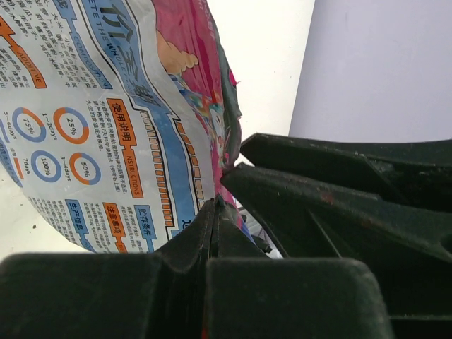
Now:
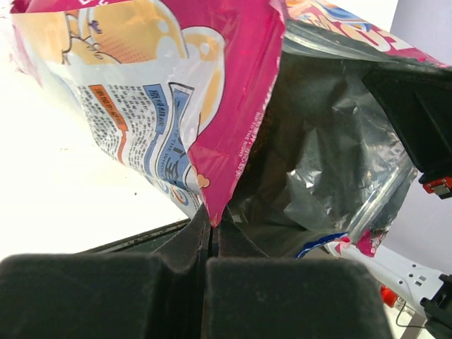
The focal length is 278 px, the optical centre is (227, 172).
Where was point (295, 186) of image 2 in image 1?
hidden
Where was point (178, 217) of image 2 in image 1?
hidden
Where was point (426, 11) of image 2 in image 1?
[327, 59]
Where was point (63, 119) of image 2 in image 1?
out of view
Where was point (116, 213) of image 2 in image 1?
[2, 254]
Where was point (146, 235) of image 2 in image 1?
hidden
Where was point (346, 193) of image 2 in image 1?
hidden
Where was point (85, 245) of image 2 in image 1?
out of view
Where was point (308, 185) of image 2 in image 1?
hidden
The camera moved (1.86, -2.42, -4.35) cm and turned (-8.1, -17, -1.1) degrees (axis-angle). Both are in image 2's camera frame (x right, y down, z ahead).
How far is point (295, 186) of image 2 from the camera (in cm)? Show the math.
Match in image 1: hidden, so can't triangulate
Depth ≈ 20.8 cm
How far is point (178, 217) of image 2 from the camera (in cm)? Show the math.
Match in image 1: hidden, so can't triangulate
Depth ≈ 50.8 cm
